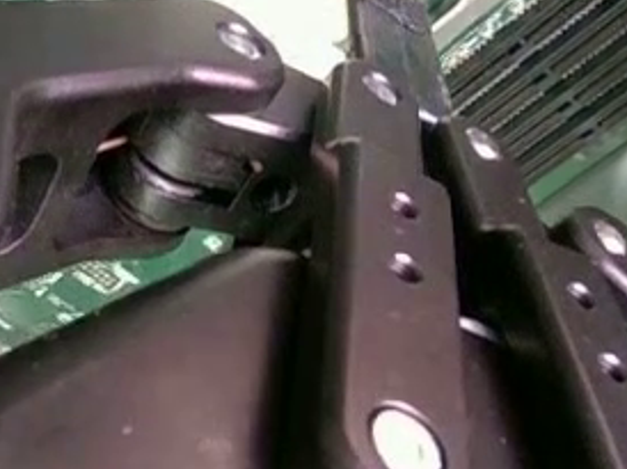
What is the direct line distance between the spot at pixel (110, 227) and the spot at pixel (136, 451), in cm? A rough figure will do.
5 cm
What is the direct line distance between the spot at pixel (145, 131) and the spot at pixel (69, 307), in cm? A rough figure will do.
16 cm
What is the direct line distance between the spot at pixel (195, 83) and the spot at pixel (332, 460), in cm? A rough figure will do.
5 cm
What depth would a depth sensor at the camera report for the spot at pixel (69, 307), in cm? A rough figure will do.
25 cm
